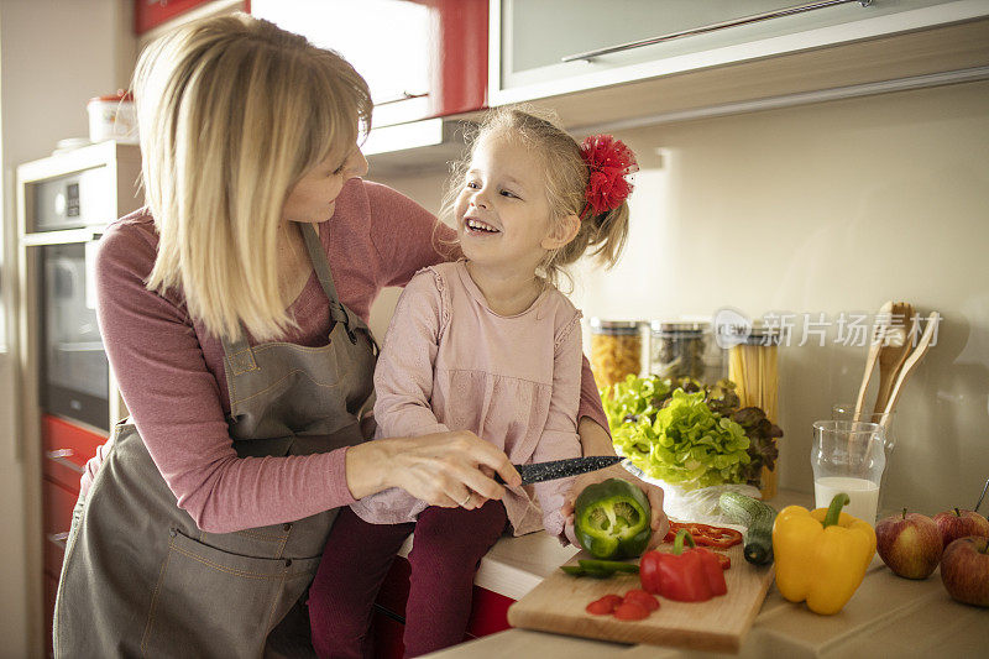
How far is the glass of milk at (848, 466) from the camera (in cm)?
116.0
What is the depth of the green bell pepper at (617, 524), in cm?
95.2
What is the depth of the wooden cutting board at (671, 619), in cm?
80.2
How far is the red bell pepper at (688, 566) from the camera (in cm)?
84.2
